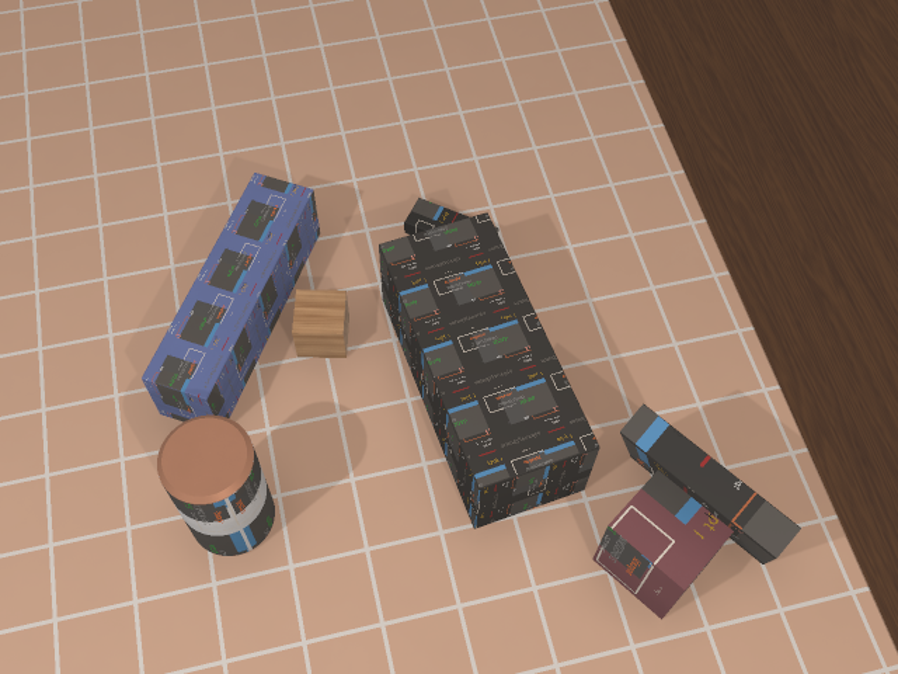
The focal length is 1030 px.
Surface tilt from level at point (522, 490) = 90 degrees
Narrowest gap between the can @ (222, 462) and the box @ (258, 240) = 4 cm
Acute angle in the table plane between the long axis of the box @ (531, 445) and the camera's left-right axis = 70 degrees
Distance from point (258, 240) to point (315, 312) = 8 cm
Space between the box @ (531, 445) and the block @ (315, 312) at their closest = 3 cm
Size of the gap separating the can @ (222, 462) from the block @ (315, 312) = 12 cm
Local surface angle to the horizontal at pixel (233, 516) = 90 degrees
